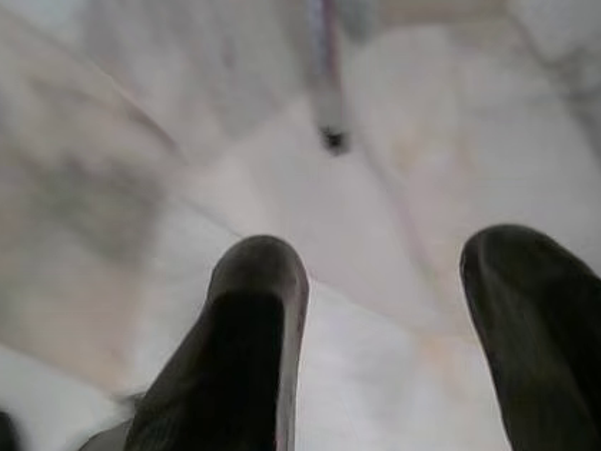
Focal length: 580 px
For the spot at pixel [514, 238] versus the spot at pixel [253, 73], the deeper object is the spot at pixel [253, 73].
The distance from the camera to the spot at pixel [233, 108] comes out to 26.7 in.
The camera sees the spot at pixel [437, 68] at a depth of 27.9 in.
